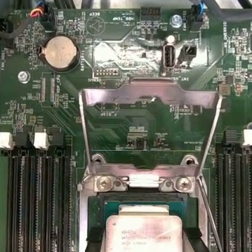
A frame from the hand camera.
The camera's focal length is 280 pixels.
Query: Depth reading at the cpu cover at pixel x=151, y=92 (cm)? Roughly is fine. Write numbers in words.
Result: Seventeen centimetres.
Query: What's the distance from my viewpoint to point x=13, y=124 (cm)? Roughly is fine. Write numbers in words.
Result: Seventeen centimetres.
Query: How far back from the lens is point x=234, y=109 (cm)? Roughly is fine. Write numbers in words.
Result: Seventeen centimetres.
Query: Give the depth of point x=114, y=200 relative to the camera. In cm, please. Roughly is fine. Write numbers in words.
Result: Sixteen centimetres.
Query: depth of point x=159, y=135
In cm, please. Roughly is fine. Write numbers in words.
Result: Seventeen centimetres.
